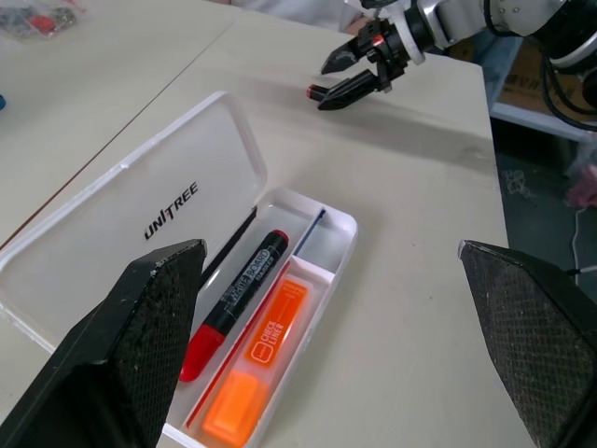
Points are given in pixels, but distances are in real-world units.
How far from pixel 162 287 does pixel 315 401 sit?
185 millimetres

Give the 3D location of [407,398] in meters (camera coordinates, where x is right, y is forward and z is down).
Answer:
(0.069, 0.234, 0.110)

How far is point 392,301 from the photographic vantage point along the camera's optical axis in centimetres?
27.9

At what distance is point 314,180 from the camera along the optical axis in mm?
354

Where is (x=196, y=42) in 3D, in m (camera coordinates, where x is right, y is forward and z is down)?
(-0.141, 0.511, -0.254)

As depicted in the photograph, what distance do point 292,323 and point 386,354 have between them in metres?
0.069

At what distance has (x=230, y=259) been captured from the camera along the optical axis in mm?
284

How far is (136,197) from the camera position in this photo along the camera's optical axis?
0.691 feet

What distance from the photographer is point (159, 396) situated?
0.072 m

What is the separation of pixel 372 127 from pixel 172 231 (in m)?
0.276

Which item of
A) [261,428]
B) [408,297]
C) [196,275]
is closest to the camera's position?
[196,275]

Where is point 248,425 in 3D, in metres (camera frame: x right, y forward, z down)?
(-0.027, 0.202, 0.110)

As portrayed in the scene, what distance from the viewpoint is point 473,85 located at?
528mm

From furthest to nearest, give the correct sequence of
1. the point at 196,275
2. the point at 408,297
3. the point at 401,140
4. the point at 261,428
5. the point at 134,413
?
the point at 401,140 > the point at 408,297 > the point at 261,428 > the point at 196,275 > the point at 134,413

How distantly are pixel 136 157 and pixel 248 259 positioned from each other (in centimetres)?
11.6

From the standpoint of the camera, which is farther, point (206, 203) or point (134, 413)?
point (206, 203)

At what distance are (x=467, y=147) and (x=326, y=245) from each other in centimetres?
23.7

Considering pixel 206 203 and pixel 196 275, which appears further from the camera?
pixel 206 203

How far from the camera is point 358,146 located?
0.398 metres

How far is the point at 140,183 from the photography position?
0.694 ft

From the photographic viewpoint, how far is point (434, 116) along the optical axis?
45.8 cm

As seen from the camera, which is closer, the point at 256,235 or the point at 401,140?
the point at 256,235
